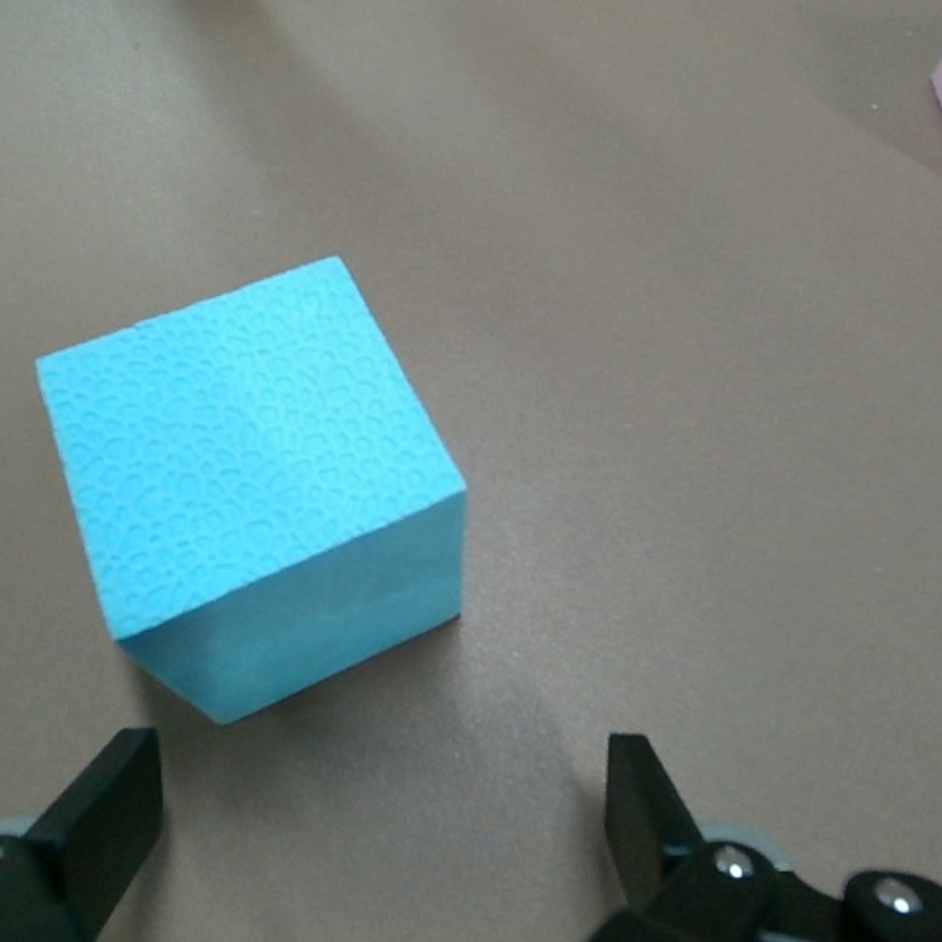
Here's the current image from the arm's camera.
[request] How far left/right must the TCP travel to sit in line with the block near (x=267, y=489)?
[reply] Left: 1.8 cm
